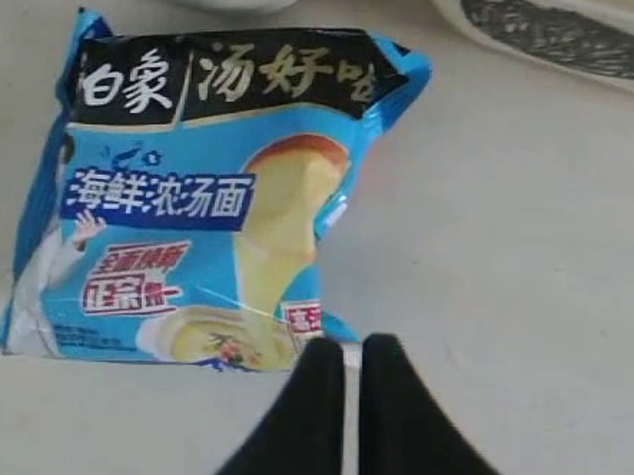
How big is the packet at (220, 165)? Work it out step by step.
True span ≈ 12.8 cm
Edges: (167, 360), (257, 31)
Span in the image = sqrt((257 - 167)^2 + (360 - 31)^2) = 341 px
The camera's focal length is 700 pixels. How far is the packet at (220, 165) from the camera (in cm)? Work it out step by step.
Depth = focal length * true span / span in the image = 700 * 12.8 / 341 = 26.3 cm
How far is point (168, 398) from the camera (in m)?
0.305
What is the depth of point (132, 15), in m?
0.336
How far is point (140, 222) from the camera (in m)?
0.260
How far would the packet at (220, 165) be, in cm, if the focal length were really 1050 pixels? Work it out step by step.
Depth = focal length * true span / span in the image = 1050 * 12.8 / 341 = 39.4 cm
